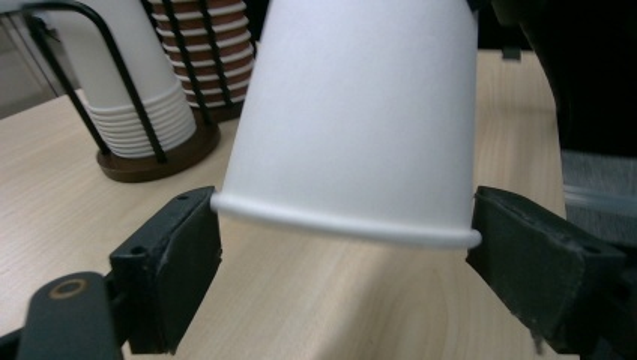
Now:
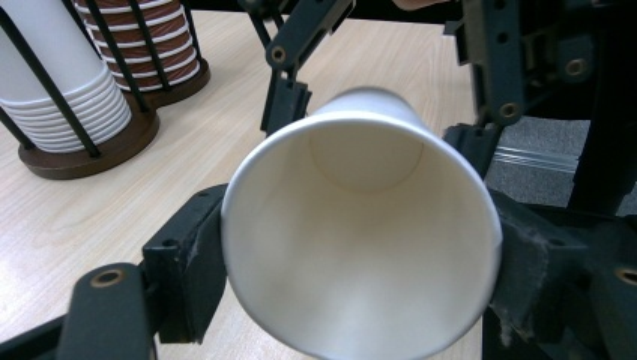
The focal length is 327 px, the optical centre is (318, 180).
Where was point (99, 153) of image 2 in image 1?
[166, 160]
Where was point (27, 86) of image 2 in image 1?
[113, 93]
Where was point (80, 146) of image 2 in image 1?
[150, 152]
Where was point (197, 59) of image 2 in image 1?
hidden
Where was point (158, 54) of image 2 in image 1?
[225, 74]
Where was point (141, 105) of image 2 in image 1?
[206, 119]
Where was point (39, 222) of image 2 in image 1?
[108, 219]
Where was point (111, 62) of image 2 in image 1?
[183, 80]
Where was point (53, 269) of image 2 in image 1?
hidden
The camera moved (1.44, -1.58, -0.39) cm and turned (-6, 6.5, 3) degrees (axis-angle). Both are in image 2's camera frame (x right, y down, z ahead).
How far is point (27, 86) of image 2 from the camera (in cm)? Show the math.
In image 1: (113, 93)
Lens distortion: small
With the camera's turn undone = (113, 93) rotated by (6, -6.5, -3) degrees = (43, 59)
Shift in y = 59 − 86 = -27 px
Pixels from centre = 59 − 180 = -121 px
Depth = (focal length × move down − pixels from centre × move ahead) / shift = (327 × (-1.58) − (-121) × (-0.39)) / (-27) = (-516.66 − 47.19) / (-27) = -563.85 / (-27) = 20.9 cm
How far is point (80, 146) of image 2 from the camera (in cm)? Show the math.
In image 1: (150, 152)
Lens distortion: small
With the camera's turn undone = (150, 152) rotated by (6, -6.5, -3) degrees = (95, 125)
Shift in y = 125 − 146 = -21 px
Pixels from centre = 125 − 180 = -55 px
Depth = (focal length × move down − pixels from centre × move ahead) / shift = (327 × (-1.58) − (-55) × (-0.39)) / (-21) = (-516.66 − 21.45) / (-21) = -538.11 / (-21) = 25.6 cm
